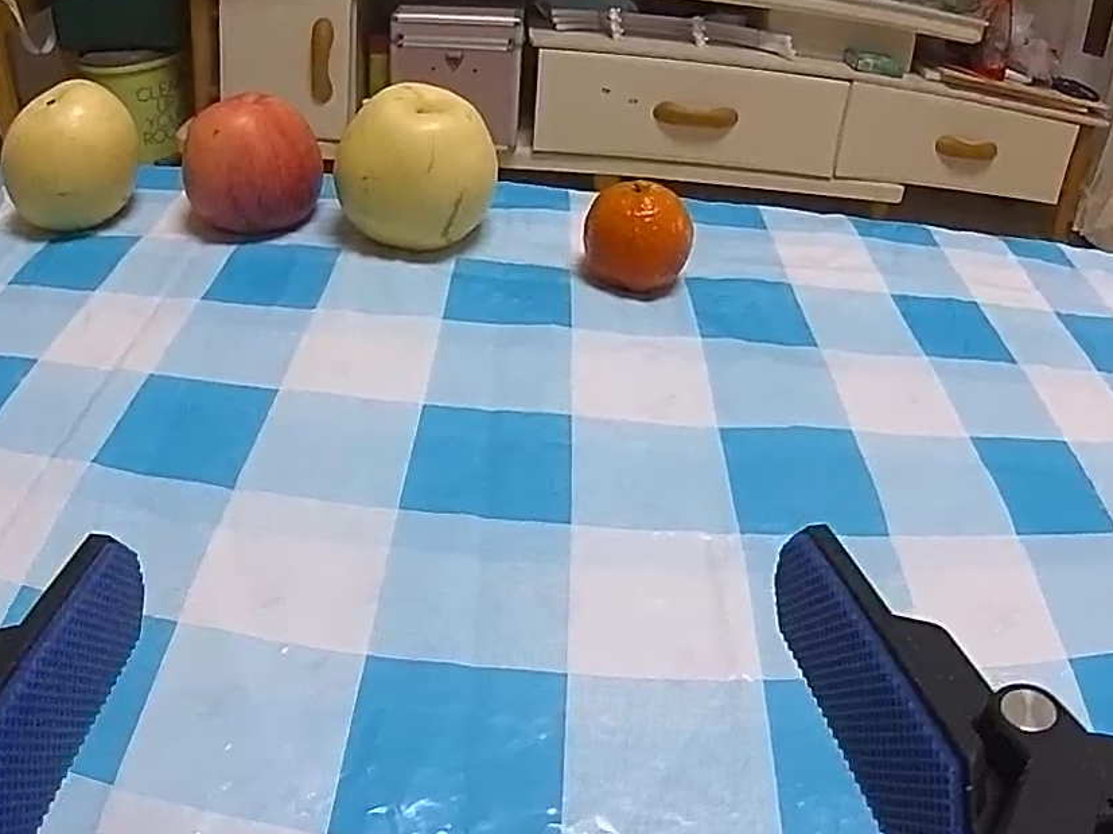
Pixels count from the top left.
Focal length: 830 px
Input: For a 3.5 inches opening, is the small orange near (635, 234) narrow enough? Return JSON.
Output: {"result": true}
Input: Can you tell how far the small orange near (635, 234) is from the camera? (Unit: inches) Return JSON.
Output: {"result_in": 14.6}
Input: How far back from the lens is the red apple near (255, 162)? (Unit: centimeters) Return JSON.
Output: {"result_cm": 39.5}
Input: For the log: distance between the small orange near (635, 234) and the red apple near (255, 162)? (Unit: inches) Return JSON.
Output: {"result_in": 7.3}
